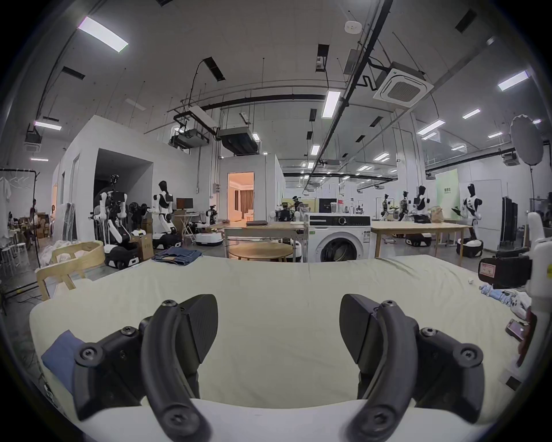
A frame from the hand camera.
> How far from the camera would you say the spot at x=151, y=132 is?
4673mm.
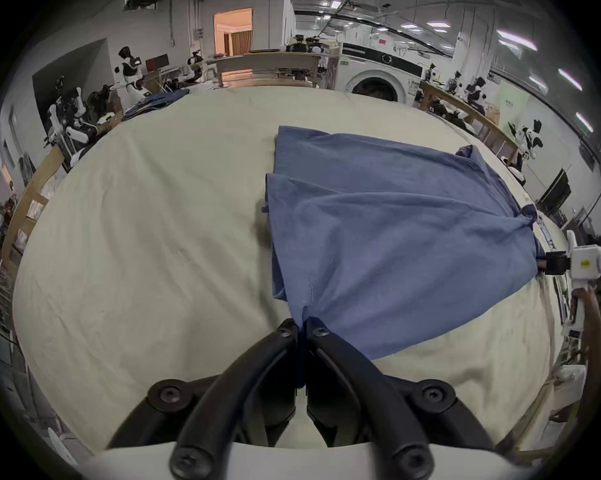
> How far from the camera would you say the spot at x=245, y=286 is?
144mm.
